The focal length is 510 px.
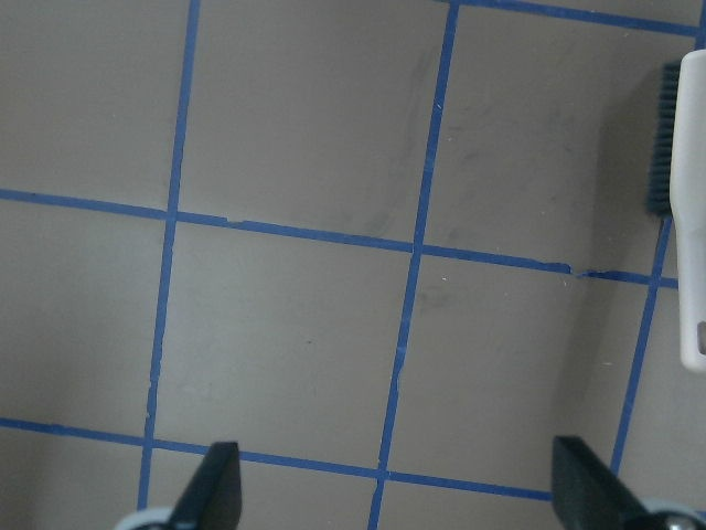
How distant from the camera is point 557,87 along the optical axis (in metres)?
0.486

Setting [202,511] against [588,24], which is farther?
[588,24]

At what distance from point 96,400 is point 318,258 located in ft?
0.900

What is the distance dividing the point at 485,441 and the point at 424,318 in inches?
5.68

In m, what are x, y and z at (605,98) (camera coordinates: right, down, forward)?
(0.235, -0.156, 0.486)

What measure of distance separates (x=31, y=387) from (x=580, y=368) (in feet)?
1.854

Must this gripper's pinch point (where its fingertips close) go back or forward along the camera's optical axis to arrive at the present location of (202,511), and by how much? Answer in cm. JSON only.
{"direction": "back", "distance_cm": 5.0}

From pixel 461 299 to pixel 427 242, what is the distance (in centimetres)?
6.7

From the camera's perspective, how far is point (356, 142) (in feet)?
1.623

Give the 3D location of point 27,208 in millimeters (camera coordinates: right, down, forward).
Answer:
(-331, -53, 506)

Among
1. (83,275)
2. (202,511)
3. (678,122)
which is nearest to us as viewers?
(202,511)

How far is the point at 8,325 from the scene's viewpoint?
0.519 m

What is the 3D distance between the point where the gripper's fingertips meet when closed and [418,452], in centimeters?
39.7

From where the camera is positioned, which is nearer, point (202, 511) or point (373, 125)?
point (202, 511)

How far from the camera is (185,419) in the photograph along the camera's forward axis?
52.8cm

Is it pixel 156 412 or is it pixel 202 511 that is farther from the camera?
pixel 156 412

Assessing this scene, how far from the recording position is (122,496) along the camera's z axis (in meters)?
0.538

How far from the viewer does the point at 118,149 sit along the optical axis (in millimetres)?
498

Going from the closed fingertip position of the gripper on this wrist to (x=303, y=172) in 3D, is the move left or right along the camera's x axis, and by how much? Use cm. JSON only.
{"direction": "left", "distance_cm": 6.5}

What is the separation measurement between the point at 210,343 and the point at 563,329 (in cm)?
35.7

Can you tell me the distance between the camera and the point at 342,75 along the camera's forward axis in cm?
48.8

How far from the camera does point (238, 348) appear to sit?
519 mm

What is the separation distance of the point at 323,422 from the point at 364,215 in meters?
0.216

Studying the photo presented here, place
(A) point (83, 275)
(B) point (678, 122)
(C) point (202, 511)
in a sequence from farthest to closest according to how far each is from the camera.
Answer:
(A) point (83, 275)
(B) point (678, 122)
(C) point (202, 511)

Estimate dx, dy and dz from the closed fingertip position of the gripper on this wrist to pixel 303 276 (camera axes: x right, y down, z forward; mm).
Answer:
(-67, -45, 350)

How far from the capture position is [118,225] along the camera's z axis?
50.6 centimetres

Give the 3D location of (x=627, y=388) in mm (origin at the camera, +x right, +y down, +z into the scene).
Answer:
(272, 129, 518)
